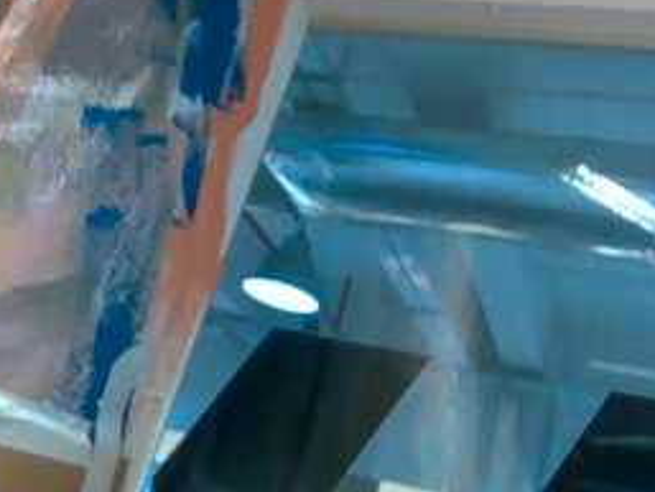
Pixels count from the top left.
**Question:** How far from the camera would you say the surface at column 271, row 121 is? (Unit: centimeters)
**Answer:** 118.5 cm.

**Question:** How much farther than the surface at column 100, row 299 is the surface at column 256, row 103 from the camera? (Unit: centimeters)
**Answer:** 25.3 cm.

**Question:** Depth ordering question: the surface at column 62, row 21 in front of the surface at column 500, row 49 relative to the camera?
**Answer:** Yes.

**Question:** Along the camera's depth axis, how much farther is the surface at column 551, row 274 than the surface at column 304, row 472? (Unit: centimeters)
**Answer:** 48.3 cm.

**Question:** Estimate, in the real 3D scene, the distance from the surface at column 271, row 121 to the surface at column 551, row 274. (Unit: centimeters)
**Answer:** 59.7 cm.

**Question:** Please determine how far apart the surface at column 62, row 21 and the surface at column 304, row 472 are. (Unit: centimeters)
**Answer:** 55.6 cm.

**Question:** how far apart the surface at column 100, row 299 and the surface at column 500, row 49
(Unit: centimeters)
**Answer:** 70.8 cm.

